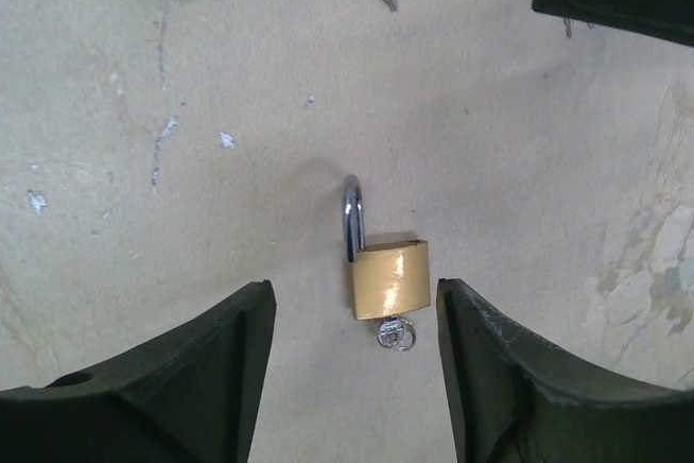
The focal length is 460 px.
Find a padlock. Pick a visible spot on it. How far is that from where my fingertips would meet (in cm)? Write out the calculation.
Where the fingertips would meet: at (357, 289), depth ≈ 14.8 cm
Padlock: at (388, 266), depth ≈ 20.3 cm
Ahead = object depth − fingertip depth = 20.3 − 14.8 = 5.5 cm
Right of the fingertips ≈ 1.1 cm
Down from the fingertips ≈ -0.1 cm
Straight-line distance = √(ahead² + right² + down²) = √(5.5² + 1.1² + (-0.1)²) = 5.6 cm
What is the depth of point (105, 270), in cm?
17.7
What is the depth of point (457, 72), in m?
0.208
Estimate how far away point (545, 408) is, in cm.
6.1
